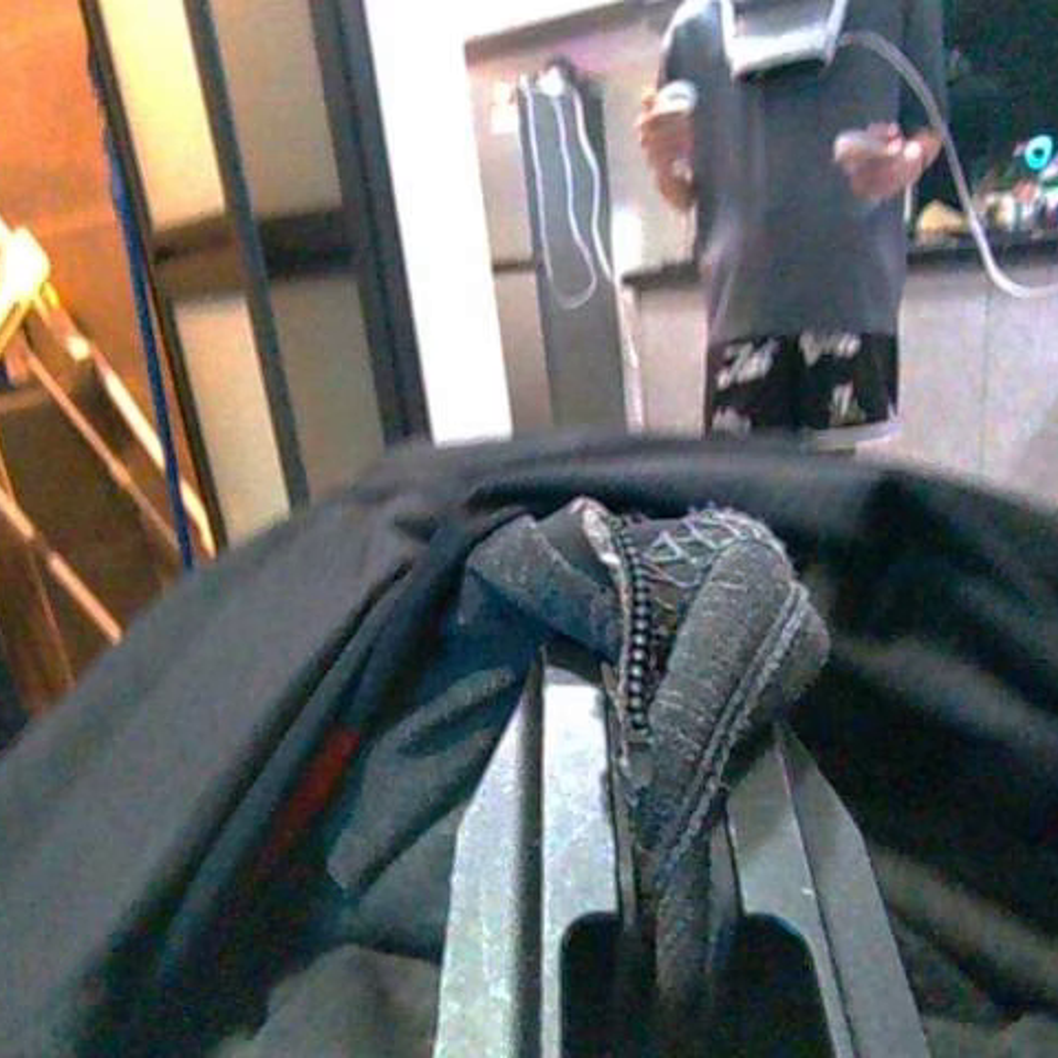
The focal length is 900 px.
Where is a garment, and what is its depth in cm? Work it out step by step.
Position in the image: (827, 386)
Edge pixels: (706, 387), (898, 387)
Apparent size = 898 - 706 = 192 px
True size ≈ 26.7 cm
Distance from the camera = focal length * true size / apparent size = 900 * 26.7 / 192 = 125.2 cm
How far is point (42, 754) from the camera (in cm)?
12.2
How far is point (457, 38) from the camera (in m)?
1.11
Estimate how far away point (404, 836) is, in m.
0.10
